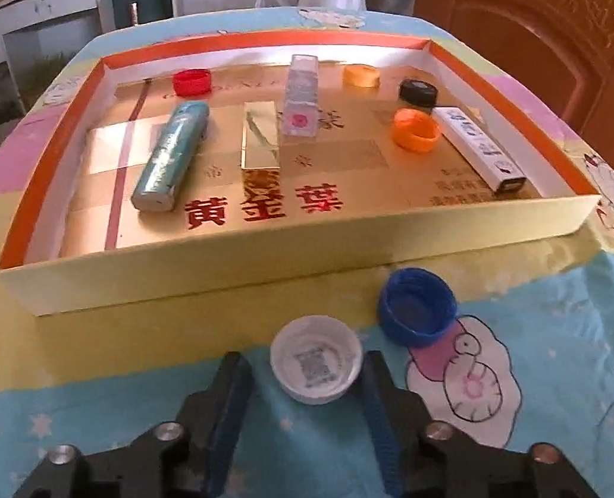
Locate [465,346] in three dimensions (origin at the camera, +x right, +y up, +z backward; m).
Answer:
(0.063, -0.038, -0.132)

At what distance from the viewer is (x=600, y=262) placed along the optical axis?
164 mm

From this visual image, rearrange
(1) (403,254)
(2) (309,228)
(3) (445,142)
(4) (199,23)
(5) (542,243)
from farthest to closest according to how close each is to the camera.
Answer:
(4) (199,23) → (3) (445,142) → (5) (542,243) → (1) (403,254) → (2) (309,228)

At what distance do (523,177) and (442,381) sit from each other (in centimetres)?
14.1

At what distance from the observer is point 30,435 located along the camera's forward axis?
9.3cm

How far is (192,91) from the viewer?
0.24 metres

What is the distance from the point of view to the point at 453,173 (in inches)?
7.96

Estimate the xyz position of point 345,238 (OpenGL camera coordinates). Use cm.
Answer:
(1.4, 0.4, -13.5)

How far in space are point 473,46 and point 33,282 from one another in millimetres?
920

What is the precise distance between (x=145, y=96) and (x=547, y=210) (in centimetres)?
27.8

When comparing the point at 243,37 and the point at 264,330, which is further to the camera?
the point at 243,37

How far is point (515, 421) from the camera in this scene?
0.11 m

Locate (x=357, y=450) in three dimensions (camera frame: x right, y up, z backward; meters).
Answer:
(0.017, -0.066, -0.106)

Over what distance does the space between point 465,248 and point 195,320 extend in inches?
4.89

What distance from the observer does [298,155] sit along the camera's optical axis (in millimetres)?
199

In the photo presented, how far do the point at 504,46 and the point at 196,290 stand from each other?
0.80m

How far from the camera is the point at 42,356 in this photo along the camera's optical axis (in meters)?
0.12

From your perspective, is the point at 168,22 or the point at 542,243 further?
the point at 168,22

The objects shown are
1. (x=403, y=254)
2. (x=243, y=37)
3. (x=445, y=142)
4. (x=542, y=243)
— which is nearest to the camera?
(x=403, y=254)

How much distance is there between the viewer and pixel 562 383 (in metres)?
0.12

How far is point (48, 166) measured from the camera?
15.4 cm

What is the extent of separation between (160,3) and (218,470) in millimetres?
1741

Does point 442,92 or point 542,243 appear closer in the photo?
point 542,243
